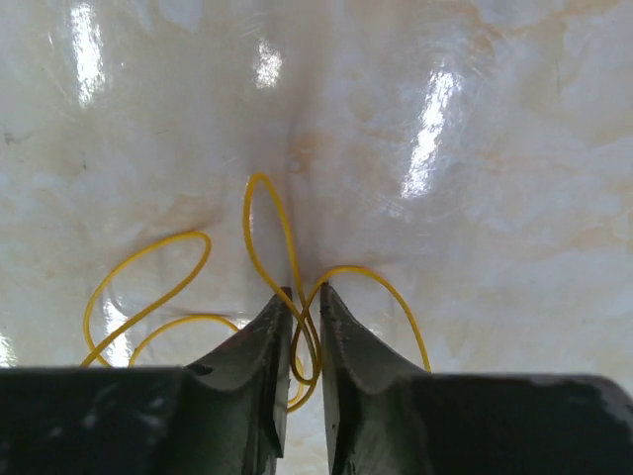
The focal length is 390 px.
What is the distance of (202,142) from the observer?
0.125m

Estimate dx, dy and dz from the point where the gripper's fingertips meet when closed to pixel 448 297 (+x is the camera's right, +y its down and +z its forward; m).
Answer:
(0.056, 0.002, 0.003)

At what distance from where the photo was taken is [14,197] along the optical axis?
132 mm

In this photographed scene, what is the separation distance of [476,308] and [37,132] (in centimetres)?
16.9

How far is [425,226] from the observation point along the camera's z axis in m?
0.139

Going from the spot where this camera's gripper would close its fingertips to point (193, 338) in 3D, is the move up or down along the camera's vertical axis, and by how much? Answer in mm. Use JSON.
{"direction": "down", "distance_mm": 21}

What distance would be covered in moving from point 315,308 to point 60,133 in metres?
0.106

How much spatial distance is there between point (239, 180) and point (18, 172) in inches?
2.93

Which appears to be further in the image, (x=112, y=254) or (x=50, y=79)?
(x=112, y=254)

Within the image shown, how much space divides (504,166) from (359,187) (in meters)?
0.049

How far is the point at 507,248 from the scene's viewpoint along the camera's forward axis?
0.143 metres

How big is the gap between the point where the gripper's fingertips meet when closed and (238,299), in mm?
27

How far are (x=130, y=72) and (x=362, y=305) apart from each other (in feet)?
0.371

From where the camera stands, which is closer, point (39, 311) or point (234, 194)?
point (234, 194)

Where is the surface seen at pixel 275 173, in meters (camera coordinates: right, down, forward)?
(-0.014, -0.022, 0.130)

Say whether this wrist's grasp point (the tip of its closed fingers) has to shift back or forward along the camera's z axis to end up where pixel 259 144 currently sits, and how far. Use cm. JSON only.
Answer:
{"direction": "back", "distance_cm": 2.4}

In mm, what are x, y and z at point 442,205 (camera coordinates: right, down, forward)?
(44, -12, 135)

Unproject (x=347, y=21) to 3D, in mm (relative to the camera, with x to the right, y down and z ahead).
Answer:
(9, -62, 109)

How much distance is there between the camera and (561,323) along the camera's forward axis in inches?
6.25

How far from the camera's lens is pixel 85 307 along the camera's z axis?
153mm

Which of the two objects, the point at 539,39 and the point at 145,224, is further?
the point at 145,224

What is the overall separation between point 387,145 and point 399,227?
3.0 centimetres

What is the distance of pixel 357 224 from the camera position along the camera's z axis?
0.453ft

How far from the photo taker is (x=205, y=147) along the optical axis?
12.5 cm

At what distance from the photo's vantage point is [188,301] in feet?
0.501
